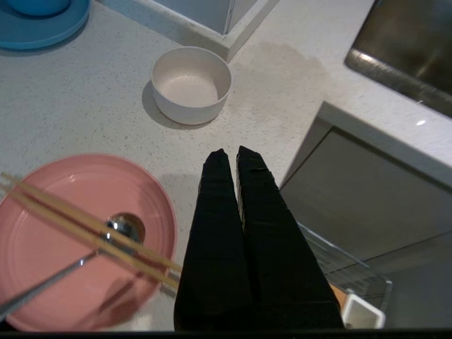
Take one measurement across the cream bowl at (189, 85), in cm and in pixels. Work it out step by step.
Physical span ≈ 12.1 cm
Edges: (181, 124), (198, 47)
Span in pixels = √((198 − 181)² + (124 − 47)²) = 79 px
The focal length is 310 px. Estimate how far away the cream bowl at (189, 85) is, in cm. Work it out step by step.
Depth = focal length × physical span / span in pixels = 310 × 12.1 / 79 = 47.5 cm
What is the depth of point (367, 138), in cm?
51.4
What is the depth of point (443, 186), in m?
0.517
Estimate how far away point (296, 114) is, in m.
0.492
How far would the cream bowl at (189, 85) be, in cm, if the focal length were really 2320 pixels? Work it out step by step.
Depth = focal length × physical span / span in pixels = 2320 × 12.1 / 79 = 355.3 cm
